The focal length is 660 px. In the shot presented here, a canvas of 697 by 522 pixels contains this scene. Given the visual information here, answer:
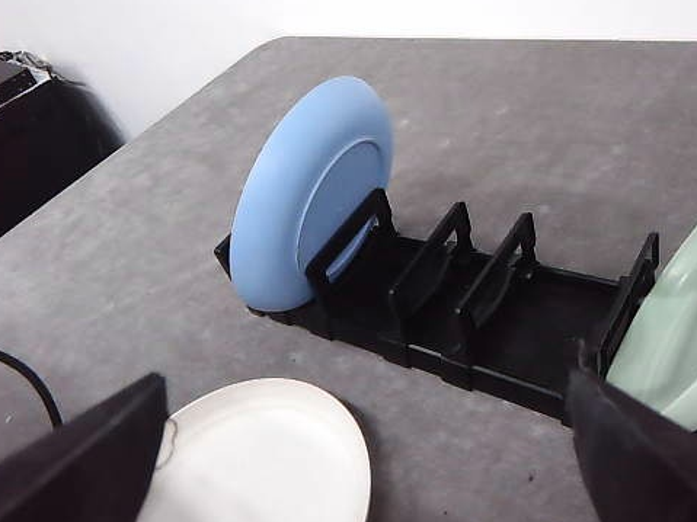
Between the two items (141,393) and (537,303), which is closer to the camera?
(141,393)

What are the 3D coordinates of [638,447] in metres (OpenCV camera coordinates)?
(0.043, 0.027, 0.097)

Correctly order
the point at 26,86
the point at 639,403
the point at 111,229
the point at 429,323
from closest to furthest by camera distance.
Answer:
1. the point at 639,403
2. the point at 429,323
3. the point at 111,229
4. the point at 26,86

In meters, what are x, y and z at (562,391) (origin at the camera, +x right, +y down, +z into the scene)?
(0.135, 0.083, 0.417)

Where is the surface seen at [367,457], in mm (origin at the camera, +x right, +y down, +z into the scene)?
(12, 126, 427)

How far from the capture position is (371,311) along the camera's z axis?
21.21 inches

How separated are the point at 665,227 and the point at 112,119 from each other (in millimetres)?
1554

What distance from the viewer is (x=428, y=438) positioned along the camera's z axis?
0.450m

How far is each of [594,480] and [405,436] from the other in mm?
355

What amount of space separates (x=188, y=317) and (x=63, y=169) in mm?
1315

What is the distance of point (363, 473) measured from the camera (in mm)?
425

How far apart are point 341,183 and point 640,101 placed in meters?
0.343

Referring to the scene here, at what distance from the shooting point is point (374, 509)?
42.7cm

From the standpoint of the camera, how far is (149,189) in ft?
2.769

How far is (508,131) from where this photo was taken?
68.0 centimetres

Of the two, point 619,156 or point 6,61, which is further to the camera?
point 6,61

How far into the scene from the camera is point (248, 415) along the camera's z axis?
0.502m

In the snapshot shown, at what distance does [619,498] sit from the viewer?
10.4cm

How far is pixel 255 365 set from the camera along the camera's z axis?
55.5cm

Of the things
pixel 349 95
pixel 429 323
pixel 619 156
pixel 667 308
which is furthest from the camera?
pixel 619 156

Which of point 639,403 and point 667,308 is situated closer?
point 639,403

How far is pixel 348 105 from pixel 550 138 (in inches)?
10.53

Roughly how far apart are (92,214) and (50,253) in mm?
73
